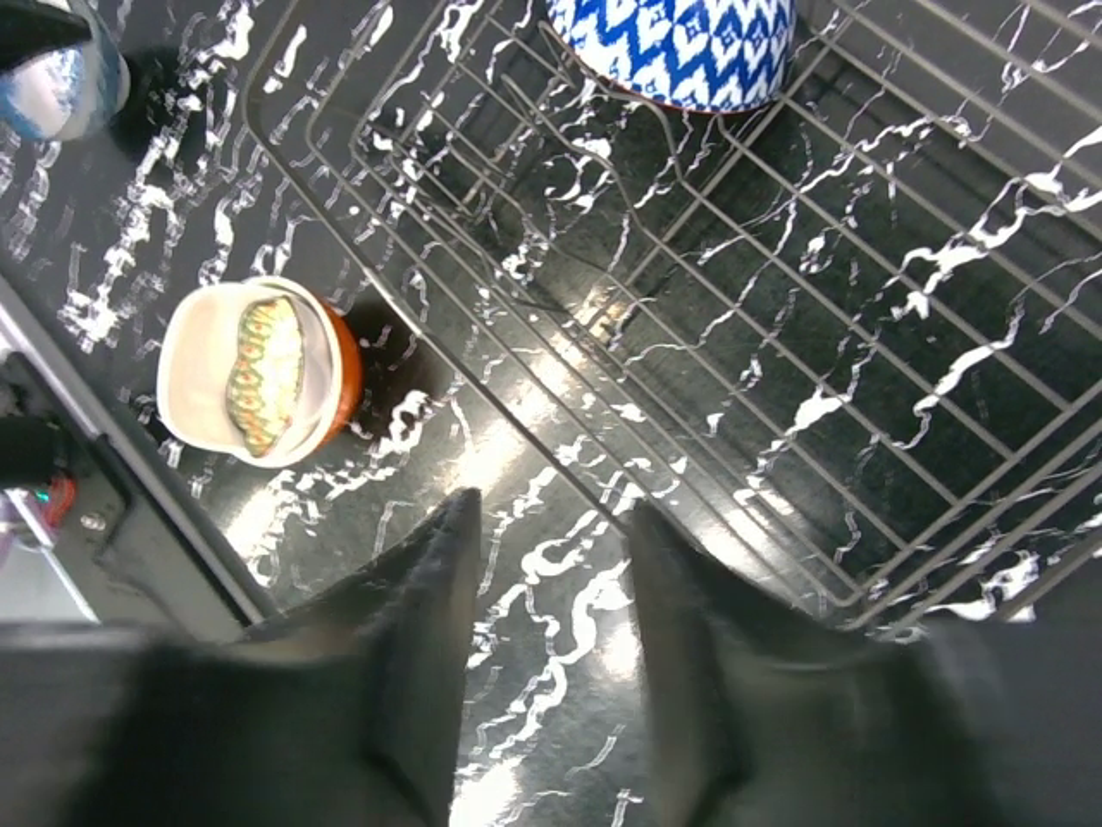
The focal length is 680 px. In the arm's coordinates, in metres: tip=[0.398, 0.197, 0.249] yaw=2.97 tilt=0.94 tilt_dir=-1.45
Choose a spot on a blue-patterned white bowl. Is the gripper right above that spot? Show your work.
Blue-patterned white bowl: pixel (706, 55)
Where the gripper would land: (714, 460)
Gap right in the picture ≈ 0.015 m
Gap up in the picture ≈ 0.168 m
Picture right, in the arm's axes = (cos(yaw), sin(yaw)) = (cos(2.97), sin(2.97)) = (-0.985, 0.171)
Picture up, in the arm's axes = (-sin(yaw), cos(yaw)) = (-0.171, -0.985)
Move = gap right × picture right + gap up × picture up = 0.015 × (-0.985, 0.171) + 0.168 × (-0.171, -0.985) = (-0.044, -0.163) m
New position = tip + move = (0.398, 0.197) + (-0.044, -0.163) = (0.354, 0.034) m
Length of the move = √((-0.044)² + (-0.163)²) = 0.169 m
Lined up (within 0.02 m)? 0.169 ≥ 0.02, so no
